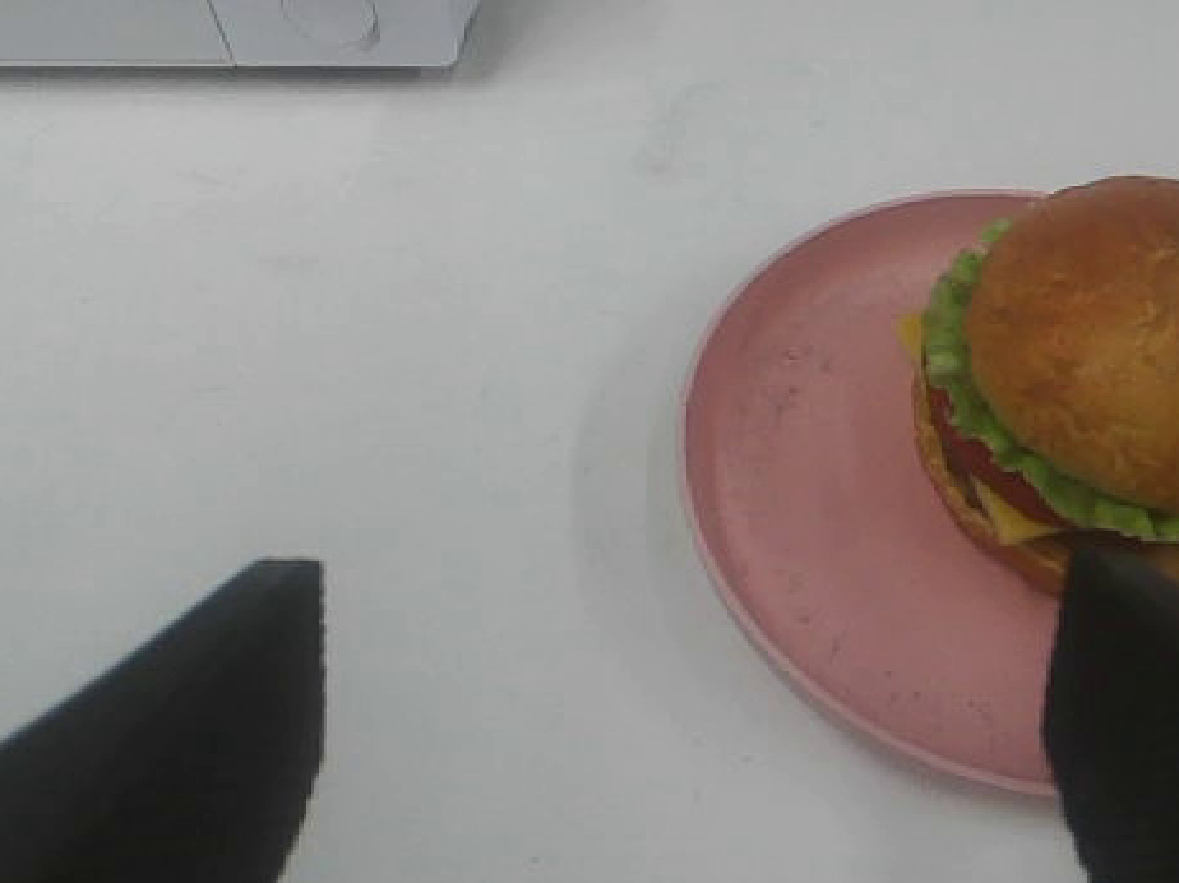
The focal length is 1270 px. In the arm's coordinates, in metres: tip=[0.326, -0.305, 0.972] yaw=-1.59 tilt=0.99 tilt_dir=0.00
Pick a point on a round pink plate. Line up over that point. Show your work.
Round pink plate: pixel (815, 493)
Where the gripper would land: below the picture
Offset right in the picture ≈ 0.038 m
Offset up in the picture ≈ 0.143 m
Picture right, in the arm's axes = (cos(yaw), sin(yaw)) = (cos(-1.59), sin(-1.59)) = (-0.019, -1.000)
Picture up, in the arm's axes = (-sin(yaw), cos(yaw)) = (1.000, -0.019)
Move = offset right × picture right + offset up × picture up = 0.038 × (-0.019, -1.000) + 0.143 × (1.000, -0.019) = (0.142, -0.041) m
Target = tip + move = (0.326, -0.305) + (0.142, -0.041) = (0.468, -0.346) m
Length of the move = √(0.142² + (-0.041)²) = 0.148 m
Lined up before the move (within 0.02 m)? 0.148 ≥ 0.02, so no
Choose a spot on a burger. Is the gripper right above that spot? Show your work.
Burger: pixel (1147, 376)
Where the gripper would land: below the picture
Offset right in the picture ≈ 0.111 m
Offset up in the picture ≈ 0.122 m
Picture right, in the arm's axes = (cos(yaw), sin(yaw)) = (cos(-1.59), sin(-1.59)) = (-0.019, -1.000)
Picture up, in the arm's axes = (-sin(yaw), cos(yaw)) = (1.000, -0.019)
Move = offset right × picture right + offset up × picture up = 0.111 × (-0.019, -1.000) + 0.122 × (1.000, -0.019) = (0.120, -0.113) m
Target = tip + move = (0.326, -0.305) + (0.120, -0.113) = (0.446, -0.418) m
Length of the move = √(0.120² + (-0.113)²) = 0.165 m
Lined up (within 0.02 m)? 0.165 ≥ 0.02, so no
